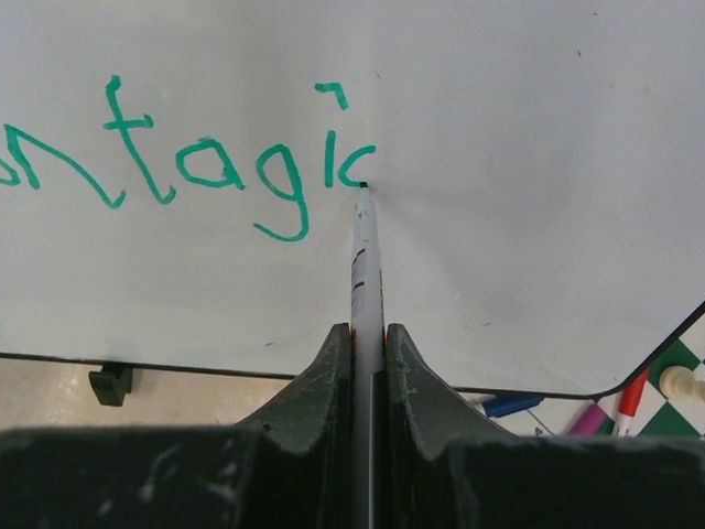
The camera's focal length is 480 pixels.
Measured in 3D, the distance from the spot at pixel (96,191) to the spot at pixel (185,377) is 16.0 cm.
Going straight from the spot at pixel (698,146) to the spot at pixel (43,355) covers 35.1 cm.
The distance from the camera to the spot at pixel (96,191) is 19.6 cm.
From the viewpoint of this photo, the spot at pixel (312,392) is 8.7 cm away.
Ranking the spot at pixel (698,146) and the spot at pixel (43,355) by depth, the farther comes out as the spot at pixel (43,355).
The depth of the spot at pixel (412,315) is 24.4 cm.
